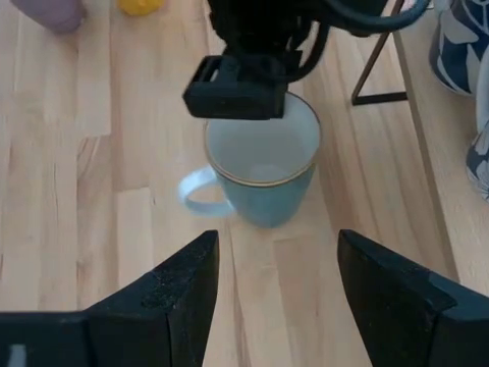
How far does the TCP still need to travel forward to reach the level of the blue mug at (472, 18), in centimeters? 11.1 centimeters
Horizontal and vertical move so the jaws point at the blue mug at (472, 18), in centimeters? right: 11.6 centimeters and up: 7.9 centimeters
